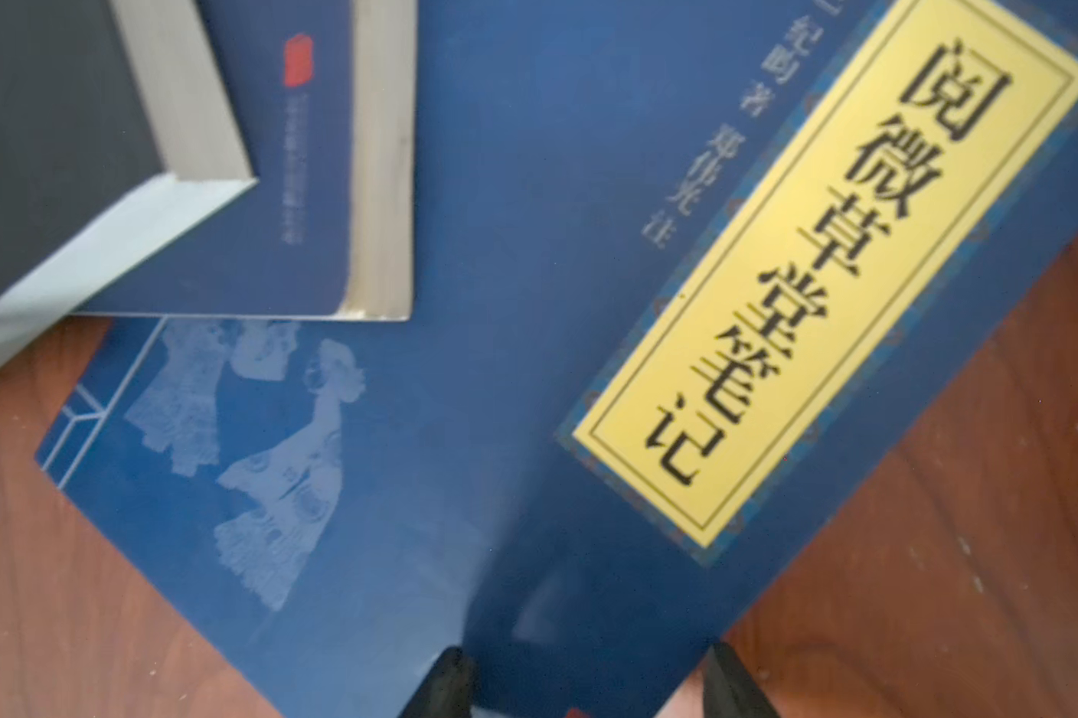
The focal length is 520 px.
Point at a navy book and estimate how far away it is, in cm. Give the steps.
Pixel: (766, 154)
Edges: (419, 75), (872, 467)
Apparent span = sqrt((872 - 419)^2 + (467 - 75)^2) = 599 px
True span ≈ 10.5 cm
Distance = focal length * true span / apparent span = 520 * 10.5 / 599 = 9.1 cm
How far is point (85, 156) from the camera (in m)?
0.078
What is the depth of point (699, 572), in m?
0.095
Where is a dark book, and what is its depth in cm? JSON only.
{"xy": [61, 145], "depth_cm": 7.9}
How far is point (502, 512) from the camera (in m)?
0.099
